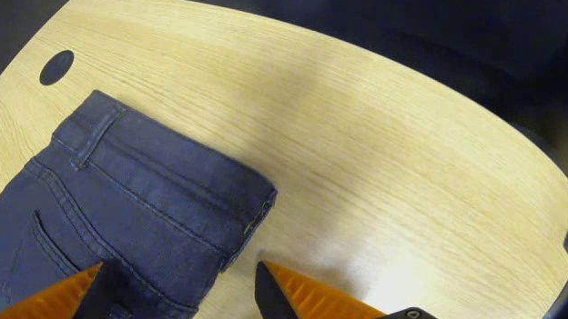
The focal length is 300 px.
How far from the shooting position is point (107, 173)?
16.8cm

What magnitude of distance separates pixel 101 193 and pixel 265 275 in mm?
122

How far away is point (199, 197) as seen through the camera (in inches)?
6.54

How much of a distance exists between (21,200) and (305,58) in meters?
0.264

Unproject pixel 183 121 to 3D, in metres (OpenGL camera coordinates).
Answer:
(-0.072, 0.032, -0.199)

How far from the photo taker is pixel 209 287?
15.2 cm

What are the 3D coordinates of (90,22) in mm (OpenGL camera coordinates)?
(-219, 198, -260)

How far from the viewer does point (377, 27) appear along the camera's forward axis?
27.31 inches

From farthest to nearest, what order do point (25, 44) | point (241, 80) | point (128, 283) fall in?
1. point (25, 44)
2. point (241, 80)
3. point (128, 283)

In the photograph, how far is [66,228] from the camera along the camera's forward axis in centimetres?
15.2

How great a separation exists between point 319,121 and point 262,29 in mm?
110

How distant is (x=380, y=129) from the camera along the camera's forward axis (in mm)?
189

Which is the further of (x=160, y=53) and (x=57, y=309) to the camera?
(x=160, y=53)

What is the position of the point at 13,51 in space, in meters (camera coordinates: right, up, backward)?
(-0.359, 0.181, -0.246)

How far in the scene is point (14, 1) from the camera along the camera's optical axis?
0.198 meters

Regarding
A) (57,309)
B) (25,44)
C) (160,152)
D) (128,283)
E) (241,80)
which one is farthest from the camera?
(25,44)

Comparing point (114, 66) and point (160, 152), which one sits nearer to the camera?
point (160, 152)

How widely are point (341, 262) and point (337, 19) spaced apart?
0.696 metres

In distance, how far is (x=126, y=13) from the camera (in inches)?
10.18

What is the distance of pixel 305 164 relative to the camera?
0.603 ft

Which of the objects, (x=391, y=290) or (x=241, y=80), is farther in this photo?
(x=241, y=80)

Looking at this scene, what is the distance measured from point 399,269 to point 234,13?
0.268 metres

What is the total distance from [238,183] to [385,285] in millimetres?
117
